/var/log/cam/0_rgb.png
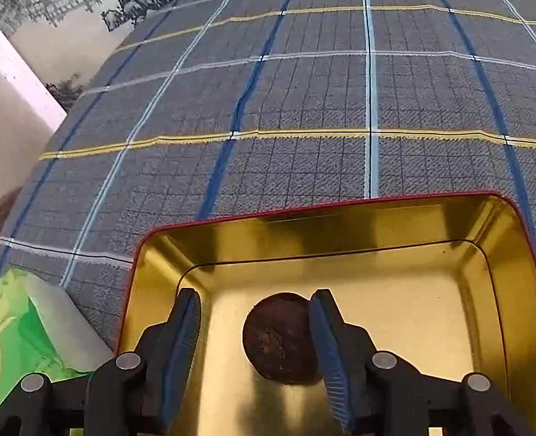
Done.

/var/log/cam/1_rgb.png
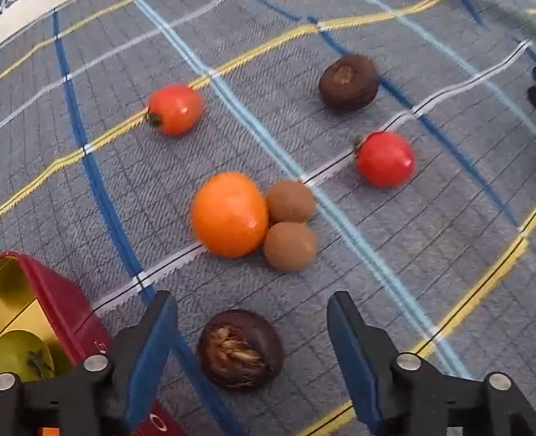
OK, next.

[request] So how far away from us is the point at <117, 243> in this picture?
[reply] 17.2 centimeters
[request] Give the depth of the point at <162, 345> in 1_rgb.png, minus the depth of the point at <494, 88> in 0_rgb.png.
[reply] -12.3 centimeters
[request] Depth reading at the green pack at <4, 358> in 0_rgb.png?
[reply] 11.9 centimeters
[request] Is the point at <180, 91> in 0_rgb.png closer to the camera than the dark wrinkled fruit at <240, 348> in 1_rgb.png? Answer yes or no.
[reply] No
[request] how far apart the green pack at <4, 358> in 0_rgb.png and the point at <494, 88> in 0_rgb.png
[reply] 38.5 centimeters
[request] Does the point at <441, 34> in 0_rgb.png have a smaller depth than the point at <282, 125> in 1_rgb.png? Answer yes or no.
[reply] No
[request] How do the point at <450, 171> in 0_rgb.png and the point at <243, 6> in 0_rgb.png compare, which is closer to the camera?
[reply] The point at <450, 171> in 0_rgb.png
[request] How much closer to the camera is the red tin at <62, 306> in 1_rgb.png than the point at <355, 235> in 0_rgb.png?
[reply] 3.3 centimeters
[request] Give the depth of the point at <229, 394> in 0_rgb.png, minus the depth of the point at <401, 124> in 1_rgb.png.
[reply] -5.2 centimeters
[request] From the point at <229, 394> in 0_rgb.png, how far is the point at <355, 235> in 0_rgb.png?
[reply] 10.1 centimeters
